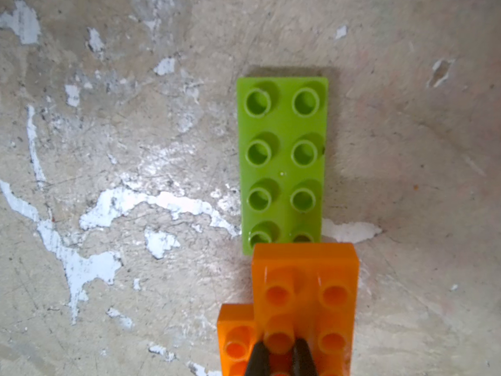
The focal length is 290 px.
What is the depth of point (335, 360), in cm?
9.2
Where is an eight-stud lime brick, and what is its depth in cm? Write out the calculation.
Position in the image: (282, 106)
Edge pixels: (240, 166), (324, 165)
Size in pixels = √((324 − 240)² + (166 − 165)²) = 84 px
True size ≈ 3.1 cm
Depth = focal length × true size / size in pixels = 290 × 3.1 / 84 = 10.7 cm
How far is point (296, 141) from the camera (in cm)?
10.3
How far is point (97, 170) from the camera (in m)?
0.123
